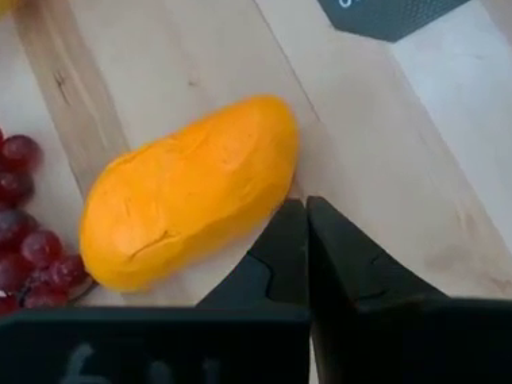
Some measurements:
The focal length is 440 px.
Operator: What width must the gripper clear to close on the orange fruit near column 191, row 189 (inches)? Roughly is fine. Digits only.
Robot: 2
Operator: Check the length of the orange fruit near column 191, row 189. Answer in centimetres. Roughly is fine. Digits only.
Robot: 11
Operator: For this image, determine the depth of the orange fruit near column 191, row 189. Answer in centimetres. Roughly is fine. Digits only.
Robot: 17
